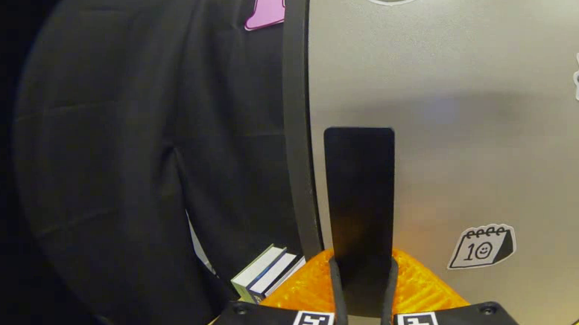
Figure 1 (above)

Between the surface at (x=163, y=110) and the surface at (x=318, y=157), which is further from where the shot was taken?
The surface at (x=163, y=110).
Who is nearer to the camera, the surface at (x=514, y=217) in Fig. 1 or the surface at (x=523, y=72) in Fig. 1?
The surface at (x=523, y=72) in Fig. 1.
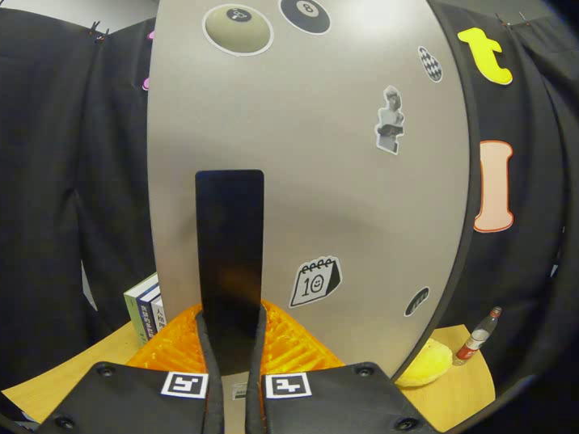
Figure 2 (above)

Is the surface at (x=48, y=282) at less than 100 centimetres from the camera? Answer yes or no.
Yes.
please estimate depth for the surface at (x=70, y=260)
63.9 centimetres.
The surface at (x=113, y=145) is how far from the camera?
66.7 centimetres.
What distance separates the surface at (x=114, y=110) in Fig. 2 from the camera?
65.3 centimetres.
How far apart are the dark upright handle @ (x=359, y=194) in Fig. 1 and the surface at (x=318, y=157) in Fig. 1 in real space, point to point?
5.1 centimetres.
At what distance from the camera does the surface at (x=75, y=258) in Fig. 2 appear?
65.5 centimetres.
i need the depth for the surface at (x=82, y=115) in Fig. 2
62.0 centimetres.
